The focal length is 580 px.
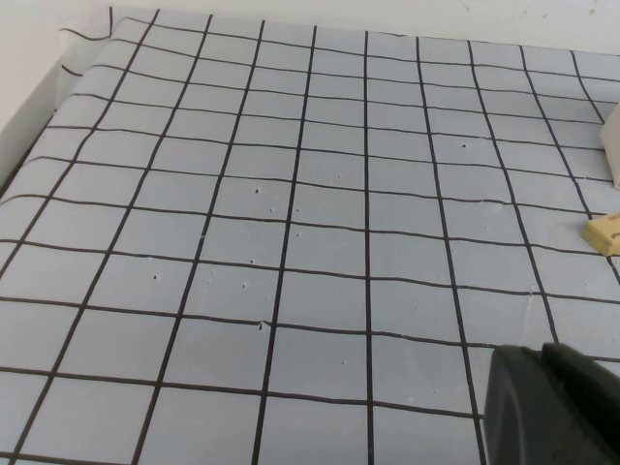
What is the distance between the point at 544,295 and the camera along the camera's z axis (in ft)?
1.096

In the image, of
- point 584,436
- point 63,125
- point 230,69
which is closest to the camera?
point 584,436

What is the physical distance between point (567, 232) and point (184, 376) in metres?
0.254

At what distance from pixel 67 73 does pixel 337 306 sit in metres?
0.344

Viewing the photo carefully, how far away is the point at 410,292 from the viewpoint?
1.081ft

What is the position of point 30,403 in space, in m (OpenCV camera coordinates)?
(-0.124, 0.073, 0.265)

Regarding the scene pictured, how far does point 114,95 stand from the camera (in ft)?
1.513

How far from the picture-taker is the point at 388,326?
0.310 m

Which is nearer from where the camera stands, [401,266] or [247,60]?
[401,266]

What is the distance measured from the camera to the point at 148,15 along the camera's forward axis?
0.560m

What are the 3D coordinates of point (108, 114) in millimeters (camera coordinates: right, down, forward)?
(-148, -94, 440)

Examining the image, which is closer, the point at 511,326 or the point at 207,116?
the point at 511,326

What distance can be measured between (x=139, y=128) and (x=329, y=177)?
0.481 feet

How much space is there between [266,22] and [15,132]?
25.5 cm

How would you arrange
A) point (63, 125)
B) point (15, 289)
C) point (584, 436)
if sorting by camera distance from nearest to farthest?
point (584, 436), point (15, 289), point (63, 125)

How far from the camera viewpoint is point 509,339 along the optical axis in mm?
309

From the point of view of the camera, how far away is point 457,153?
43.5 cm

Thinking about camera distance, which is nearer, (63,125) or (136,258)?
(136,258)

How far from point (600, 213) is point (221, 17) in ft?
1.257

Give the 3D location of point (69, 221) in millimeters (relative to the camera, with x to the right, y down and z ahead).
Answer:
(-142, -11, 354)

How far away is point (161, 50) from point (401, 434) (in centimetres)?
39.7

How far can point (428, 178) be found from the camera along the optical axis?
0.409 metres

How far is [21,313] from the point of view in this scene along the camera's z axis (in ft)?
0.989
